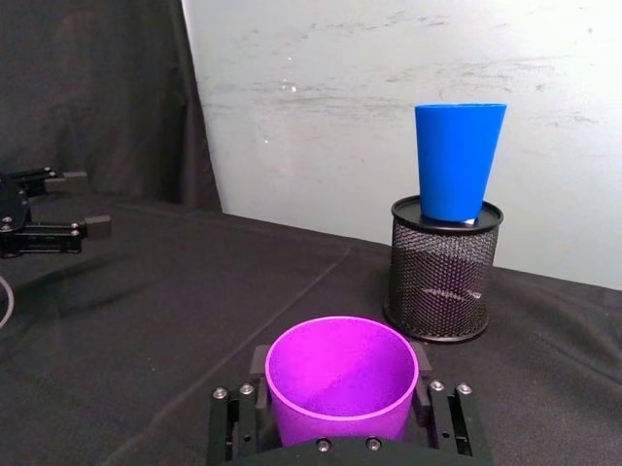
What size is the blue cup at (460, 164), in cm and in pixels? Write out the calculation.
Real span ≈ 8.4 cm
Endpoints: (460, 104), (460, 221)
Apparent span = 221 - 104 = 117 px
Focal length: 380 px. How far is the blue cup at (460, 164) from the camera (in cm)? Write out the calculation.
Distance from the camera = focal length · real span / apparent span = 380 · 8.4 / 117 = 27.3 cm
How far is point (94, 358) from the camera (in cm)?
29.5
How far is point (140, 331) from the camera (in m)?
0.328
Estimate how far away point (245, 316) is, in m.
0.345
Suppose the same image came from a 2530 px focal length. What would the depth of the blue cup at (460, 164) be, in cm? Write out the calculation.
Distance from the camera = focal length · real span / apparent span = 2530 · 8.4 / 117 = 181.6 cm
